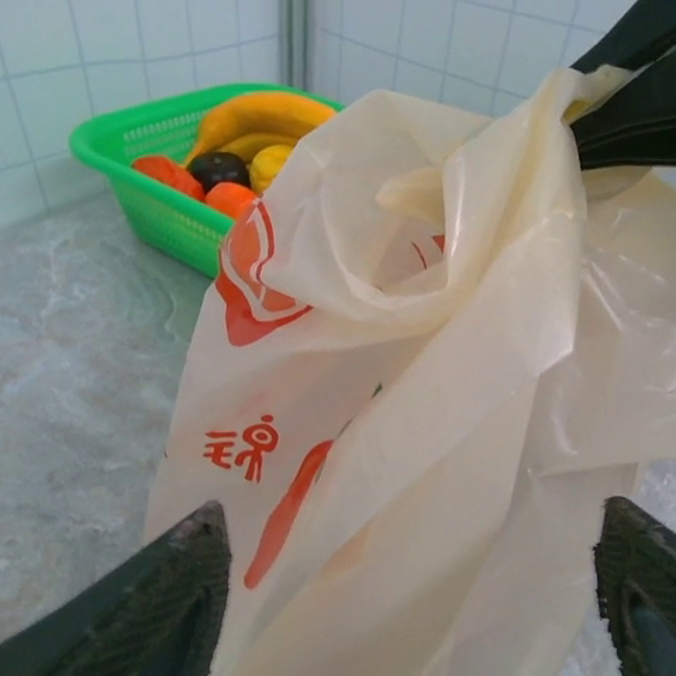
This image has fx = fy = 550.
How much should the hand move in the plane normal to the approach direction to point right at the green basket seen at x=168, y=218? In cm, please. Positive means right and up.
(-20.1, -4.8)

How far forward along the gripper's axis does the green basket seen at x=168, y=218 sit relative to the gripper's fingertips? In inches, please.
15.1

